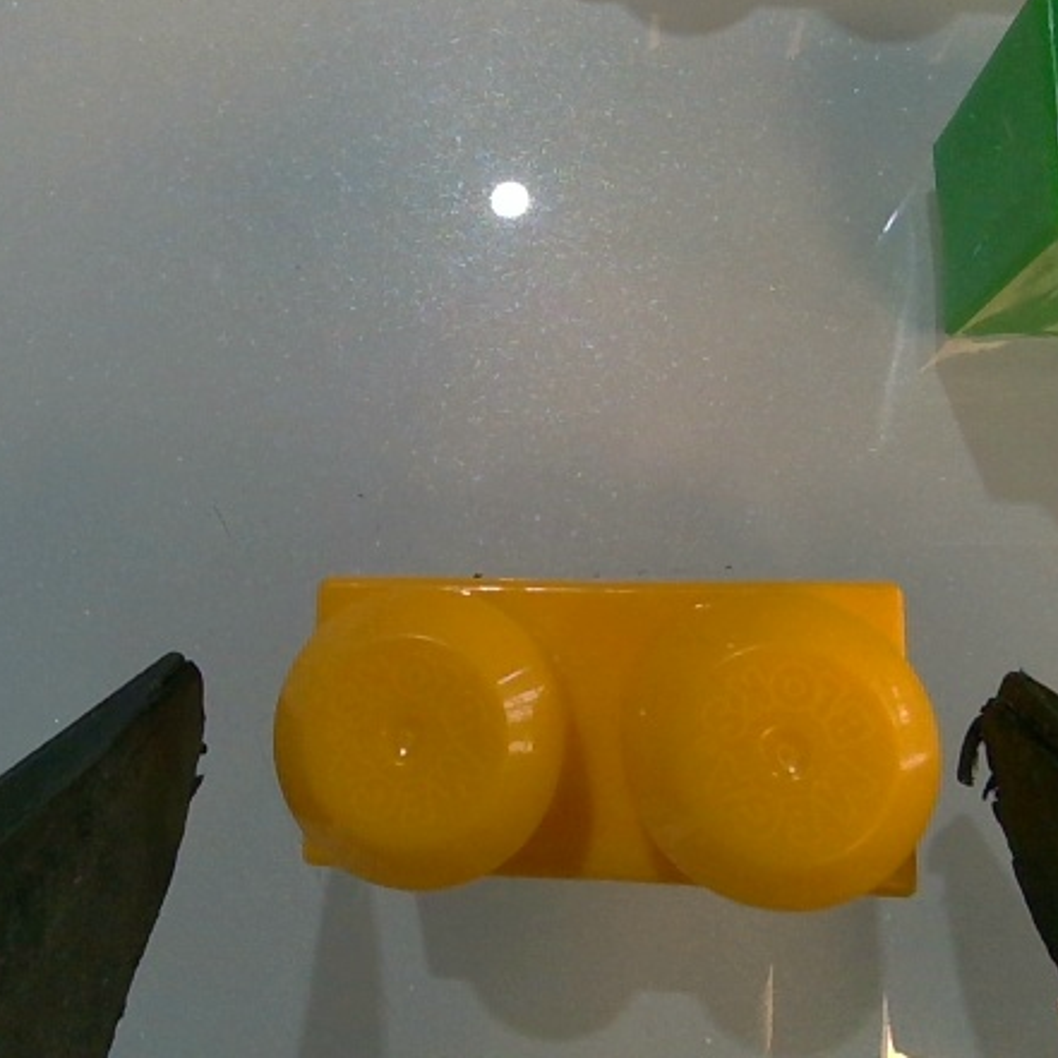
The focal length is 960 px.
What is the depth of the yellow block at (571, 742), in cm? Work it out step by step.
Actual size ≈ 5.4 cm
Endpoints: (276, 739), (936, 747)
Size in the image = sqrt((936 - 276)^2 + (747 - 739)^2) = 660 px
Distance from the camera = focal length * actual size / size in the image = 960 * 5.4 / 660 = 7.9 cm
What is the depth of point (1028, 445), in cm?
13.7
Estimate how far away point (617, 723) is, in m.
0.09
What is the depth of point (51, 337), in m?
0.16
